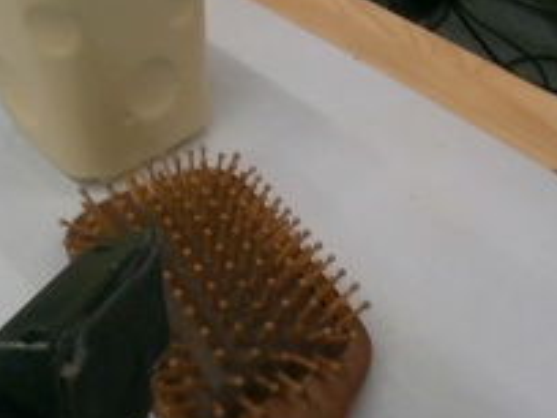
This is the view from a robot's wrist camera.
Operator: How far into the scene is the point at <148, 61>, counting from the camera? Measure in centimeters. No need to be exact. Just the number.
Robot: 26
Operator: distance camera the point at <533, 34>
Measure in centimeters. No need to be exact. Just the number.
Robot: 163
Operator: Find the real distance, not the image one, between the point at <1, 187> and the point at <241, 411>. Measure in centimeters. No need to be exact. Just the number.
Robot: 17
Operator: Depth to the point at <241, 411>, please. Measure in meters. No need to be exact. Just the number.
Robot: 0.19
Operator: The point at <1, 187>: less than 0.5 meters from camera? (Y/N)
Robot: Y
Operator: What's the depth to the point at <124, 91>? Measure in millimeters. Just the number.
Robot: 256
